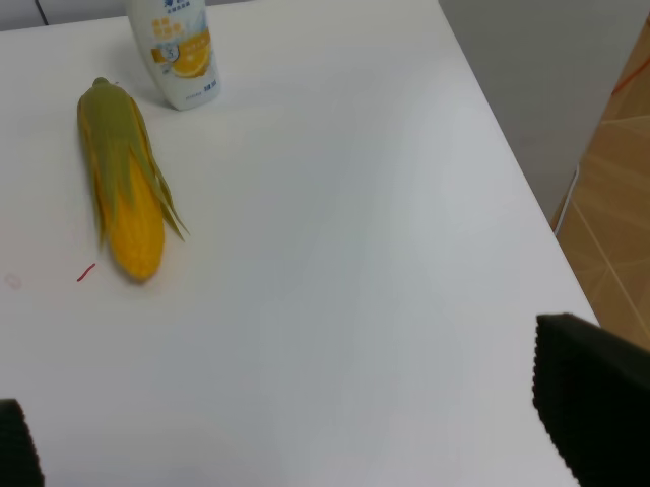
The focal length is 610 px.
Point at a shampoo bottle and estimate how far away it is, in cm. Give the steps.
Pixel: (174, 50)
Endpoints: (142, 57), (210, 45)
Span in pixels = √((210 − 142)² + (57 − 45)²) = 69 px
Real span ≈ 5.2 cm
Distance = focal length × real span / span in pixels = 610 × 5.2 / 69 = 46.0 cm
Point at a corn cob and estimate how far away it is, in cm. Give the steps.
Pixel: (122, 199)
Endpoints: (92, 190), (156, 167)
Span in pixels = √((156 − 92)² + (190 − 167)²) = 68 px
Real span ≈ 4.7 cm
Distance = focal length × real span / span in pixels = 610 × 4.7 / 68 = 42.2 cm
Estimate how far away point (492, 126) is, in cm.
50.5
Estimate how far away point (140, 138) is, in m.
0.449
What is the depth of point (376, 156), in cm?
48.8
